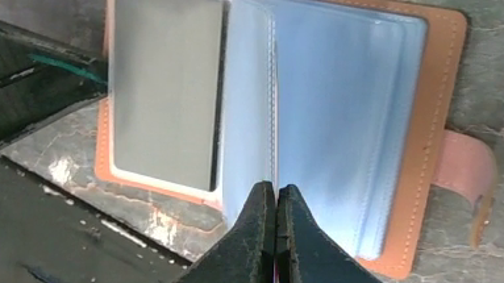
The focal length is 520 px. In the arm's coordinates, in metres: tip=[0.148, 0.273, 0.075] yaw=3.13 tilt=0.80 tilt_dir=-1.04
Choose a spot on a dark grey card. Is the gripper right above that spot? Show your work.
Dark grey card: at (167, 34)
Spot straight below the gripper: (345, 153)
Offset right in the image ≈ -0.083 m
Offset up in the image ≈ 0.044 m
Image right, in the arm's axes = (cos(yaw), sin(yaw)) = (cos(3.13), sin(3.13)) = (-1.000, 0.012)
Image up, in the arm's axes = (-sin(yaw), cos(yaw)) = (-0.012, -1.000)
Move = offset right * image right + offset up * image up = -0.083 * (-1.000, 0.012) + 0.044 * (-0.012, -1.000) = (0.082, -0.045) m
Target = tip + move = (0.148, 0.273) + (0.082, -0.045) = (0.230, 0.228) m
Length of the move = sqrt(0.082^2 + (-0.045)^2) = 0.094 m
Lined up (within 0.02 m)? 0.094 >= 0.02, so no
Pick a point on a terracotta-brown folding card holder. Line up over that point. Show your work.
Terracotta-brown folding card holder: at (246, 82)
Spot straight below the gripper: (345, 153)
Offset right in the image ≈ -0.043 m
Offset up in the image ≈ 0.025 m
Image right, in the arm's axes = (cos(yaw), sin(yaw)) = (cos(3.13), sin(3.13)) = (-1.000, 0.012)
Image up, in the arm's axes = (-sin(yaw), cos(yaw)) = (-0.012, -1.000)
Move = offset right * image right + offset up * image up = -0.043 * (-1.000, 0.012) + 0.025 * (-0.012, -1.000) = (0.043, -0.026) m
Target = tip + move = (0.148, 0.273) + (0.043, -0.026) = (0.191, 0.247) m
Length of the move = sqrt(0.043^2 + (-0.026)^2) = 0.050 m
Already lined up (within 0.02 m)? 0.050 >= 0.02, so no
